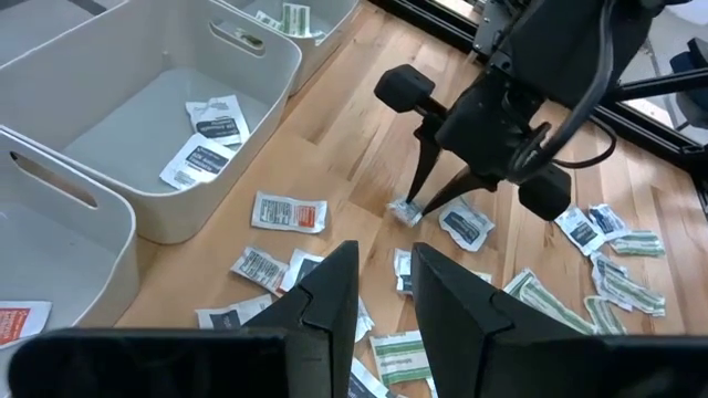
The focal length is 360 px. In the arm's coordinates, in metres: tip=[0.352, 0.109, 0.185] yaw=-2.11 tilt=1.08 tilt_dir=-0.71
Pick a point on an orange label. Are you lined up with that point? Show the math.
Orange label: pixel (303, 210)
Spot straight below the gripper: (293, 393)
Gap right in the image ≈ -0.010 m (as if seen from straight overhead; perspective puts the point's pixel right of the landing spot)
Gap up in the image ≈ 0.145 m
Image right, in the arm's axes = (cos(yaw), sin(yaw)) = (cos(-2.11), sin(-2.11)) = (-0.513, -0.858)
Image up, in the arm's axes = (-sin(yaw), cos(yaw)) = (0.858, -0.513)
Move = gap right × image right + gap up × image up = -0.010 × (-0.513, -0.858) + 0.145 × (0.858, -0.513) = (0.130, -0.066) m
Target = tip + move = (0.352, 0.109) + (0.130, -0.066) = (0.482, 0.043) m
Distance to move = √(0.130² + (-0.066)²) = 0.146 m
Lined up (within 0.02 m)? 0.146 ≥ 0.02, so no
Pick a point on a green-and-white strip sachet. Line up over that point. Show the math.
Green-and-white strip sachet: pixel (399, 352)
Spot straight below the gripper: (293, 393)
Gap right in the image ≈ 0.078 m
Gap up in the image ≈ 0.034 m
Image right, in the arm's axes = (cos(yaw), sin(yaw)) = (cos(-2.11), sin(-2.11)) = (-0.513, -0.858)
Image up, in the arm's axes = (-sin(yaw), cos(yaw)) = (0.858, -0.513)
Move = gap right × image right + gap up × image up = 0.078 × (-0.513, -0.858) + 0.034 × (0.858, -0.513) = (-0.011, -0.084) m
Target = tip + move = (0.352, 0.109) + (-0.011, -0.084) = (0.341, 0.025) m
Distance to move = √((-0.011)² + (-0.084)²) = 0.085 m
Lined up to begin with (within 0.02 m)? 0.085 ≥ 0.02, so no
